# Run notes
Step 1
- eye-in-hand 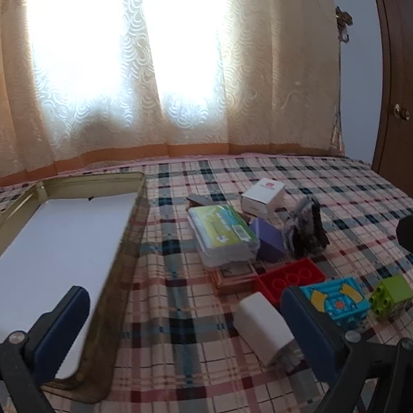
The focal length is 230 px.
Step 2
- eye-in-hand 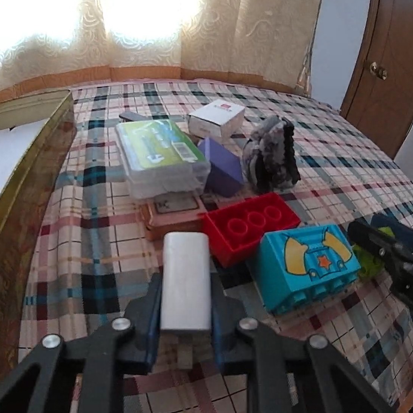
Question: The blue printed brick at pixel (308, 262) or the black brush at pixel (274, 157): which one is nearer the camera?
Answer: blue printed brick

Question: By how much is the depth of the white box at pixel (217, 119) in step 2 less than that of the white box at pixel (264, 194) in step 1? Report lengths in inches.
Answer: 3.0

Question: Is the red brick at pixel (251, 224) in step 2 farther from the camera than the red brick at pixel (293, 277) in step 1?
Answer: Nope.

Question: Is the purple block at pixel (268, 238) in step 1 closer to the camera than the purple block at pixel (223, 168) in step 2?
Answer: Nope.

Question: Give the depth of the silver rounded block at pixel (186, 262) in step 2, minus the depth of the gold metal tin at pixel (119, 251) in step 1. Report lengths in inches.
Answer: -3.3

